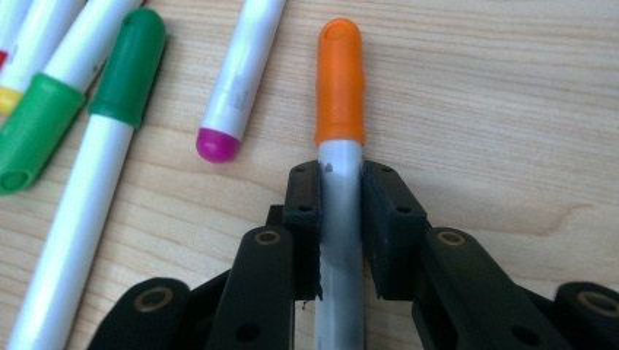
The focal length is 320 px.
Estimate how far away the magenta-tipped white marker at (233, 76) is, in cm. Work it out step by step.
True size ~ 1.4 cm
Endpoints: (220, 72), (257, 84)
Size in the image = sqrt((257 - 220)**2 + (84 - 72)**2) = 39 px
Distance = focal length * true size / size in the image = 320 * 1.4 / 39 = 11.5 cm
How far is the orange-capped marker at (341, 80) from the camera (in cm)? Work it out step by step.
True size ~ 1.4 cm
Endpoints: (317, 80), (364, 80)
Size in the image = 364 - 317 = 47 px
Distance = focal length * true size / size in the image = 320 * 1.4 / 47 = 9.5 cm
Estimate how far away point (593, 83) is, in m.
0.114
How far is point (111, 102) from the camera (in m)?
0.114
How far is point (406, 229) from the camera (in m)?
0.072
